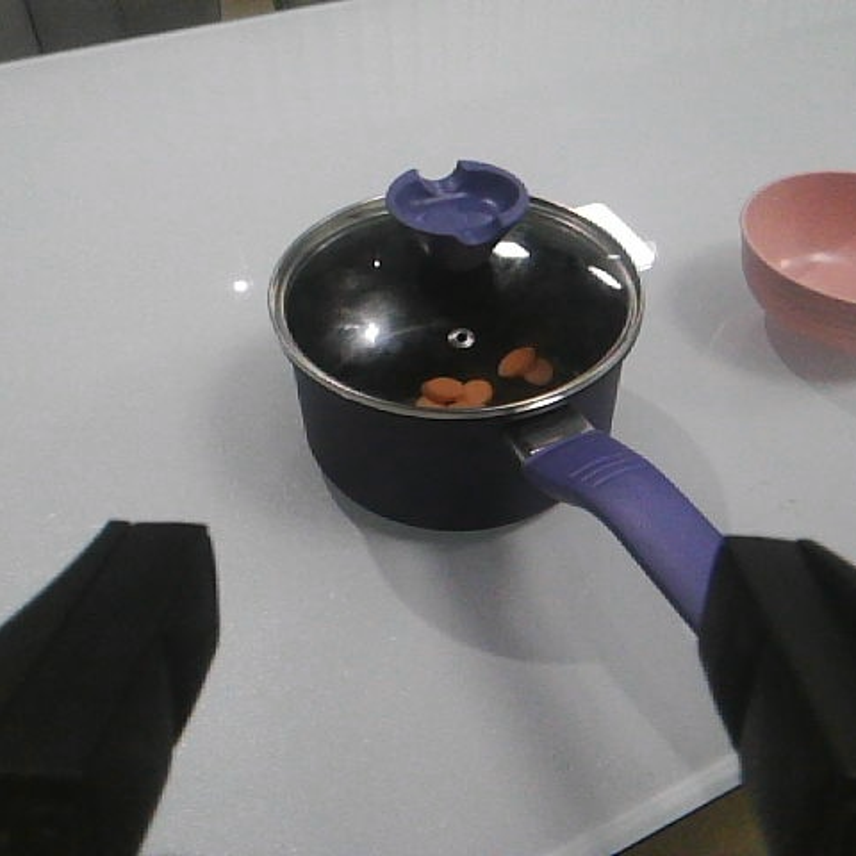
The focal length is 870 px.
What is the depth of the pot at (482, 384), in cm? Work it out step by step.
Real span ≈ 17.1 cm
Edge pixels: (457, 529), (571, 211)
Span in the image = √((571 - 457)² + (529 - 211)²) = 338 px
Depth = focal length × real span / span in the image = 870 × 17.1 / 338 = 44.0 cm
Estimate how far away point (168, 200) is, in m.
0.634
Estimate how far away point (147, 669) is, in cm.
8.2
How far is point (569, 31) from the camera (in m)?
0.841
